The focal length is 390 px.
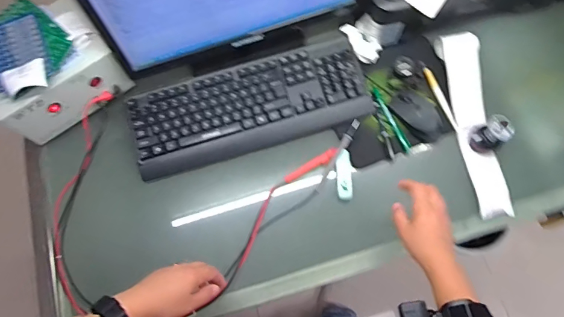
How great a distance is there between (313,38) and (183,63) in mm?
258

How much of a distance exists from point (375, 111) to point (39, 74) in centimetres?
56.7

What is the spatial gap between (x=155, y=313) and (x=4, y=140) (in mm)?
1239

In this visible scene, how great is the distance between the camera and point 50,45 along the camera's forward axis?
64.7cm

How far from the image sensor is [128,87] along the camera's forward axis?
76.2 cm

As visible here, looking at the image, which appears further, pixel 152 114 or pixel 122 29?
pixel 152 114

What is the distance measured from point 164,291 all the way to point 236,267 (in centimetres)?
18.4

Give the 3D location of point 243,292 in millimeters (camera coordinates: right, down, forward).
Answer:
(-64, 220, 646)

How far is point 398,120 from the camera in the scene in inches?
28.61

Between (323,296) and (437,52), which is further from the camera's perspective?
(323,296)

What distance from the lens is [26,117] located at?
655 millimetres

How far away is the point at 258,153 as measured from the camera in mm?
743

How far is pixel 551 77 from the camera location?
31.43 inches

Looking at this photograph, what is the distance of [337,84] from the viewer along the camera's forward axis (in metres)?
0.730

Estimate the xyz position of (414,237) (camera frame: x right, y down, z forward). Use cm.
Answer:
(18.1, 10.8, 53.8)

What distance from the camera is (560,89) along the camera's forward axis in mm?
791

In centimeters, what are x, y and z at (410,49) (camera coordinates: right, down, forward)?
(25.3, -21.5, 77.6)

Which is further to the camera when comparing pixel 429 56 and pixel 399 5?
pixel 429 56

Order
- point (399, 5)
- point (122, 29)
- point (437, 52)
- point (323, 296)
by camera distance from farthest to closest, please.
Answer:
point (323, 296), point (437, 52), point (399, 5), point (122, 29)

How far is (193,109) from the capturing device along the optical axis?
714 mm

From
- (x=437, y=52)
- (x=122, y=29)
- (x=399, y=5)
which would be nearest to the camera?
(x=122, y=29)

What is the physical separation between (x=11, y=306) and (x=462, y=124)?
1.567 meters

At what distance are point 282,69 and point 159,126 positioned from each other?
247mm
